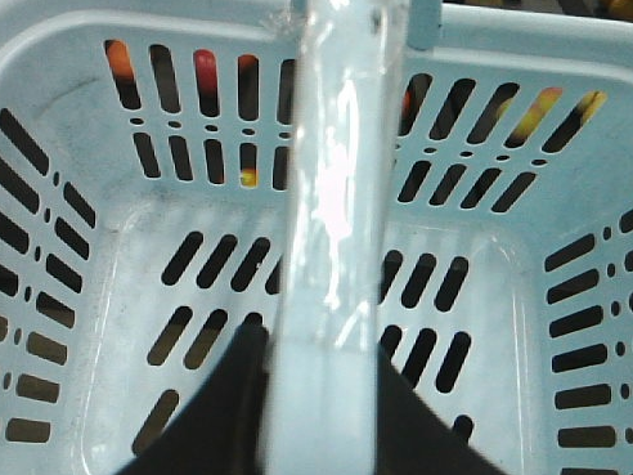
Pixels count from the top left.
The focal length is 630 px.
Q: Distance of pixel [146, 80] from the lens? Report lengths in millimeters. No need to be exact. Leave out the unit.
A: 251
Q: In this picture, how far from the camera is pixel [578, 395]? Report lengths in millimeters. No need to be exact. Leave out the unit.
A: 297
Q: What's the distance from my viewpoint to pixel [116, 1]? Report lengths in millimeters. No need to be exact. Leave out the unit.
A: 213
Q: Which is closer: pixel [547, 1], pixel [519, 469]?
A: pixel [519, 469]
